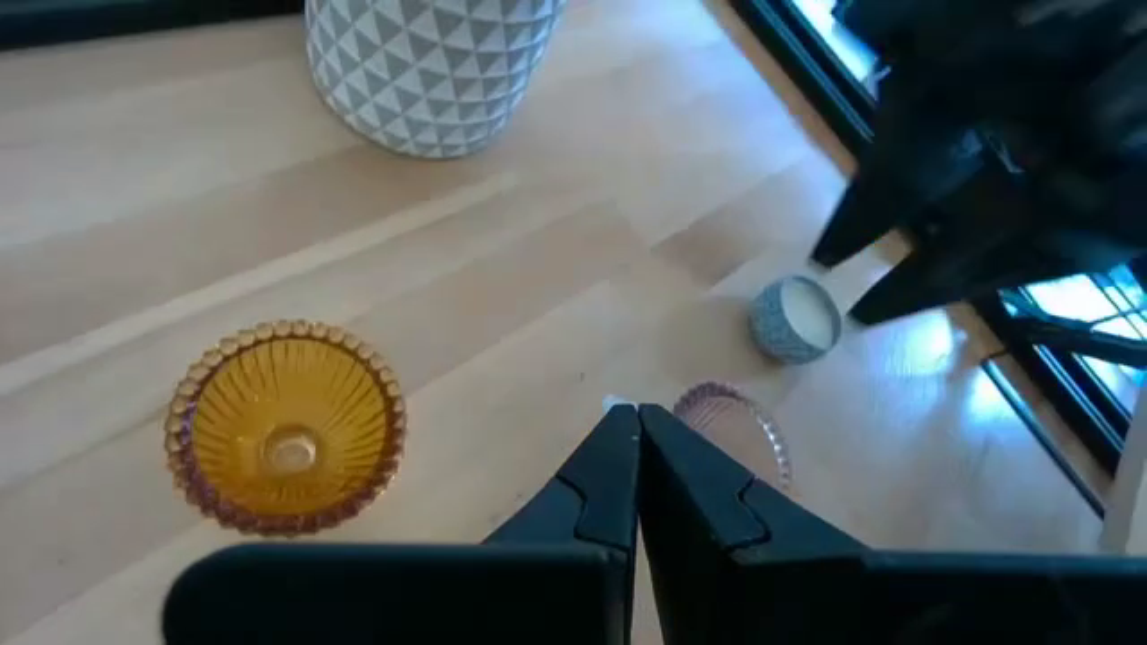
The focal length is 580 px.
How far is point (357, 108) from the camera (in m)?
0.322
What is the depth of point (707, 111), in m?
0.506
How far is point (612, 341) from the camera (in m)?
0.361
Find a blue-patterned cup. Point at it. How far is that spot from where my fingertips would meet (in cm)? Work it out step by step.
Where the fingertips would meet: pixel (632, 429), depth ~ 11.0 cm
Blue-patterned cup: pixel (794, 316), depth ~ 39.4 cm
Forward = object depth - fingertip depth = 39.4 - 11.0 = 28.4 cm
Right of the fingertips ~ 13.7 cm
Down from the fingertips ~ -2.7 cm
Distance = sqrt(forward**2 + right**2 + down**2) = sqrt(28.4**2 + 13.7**2 + (-2.7)**2) = 31.6 cm
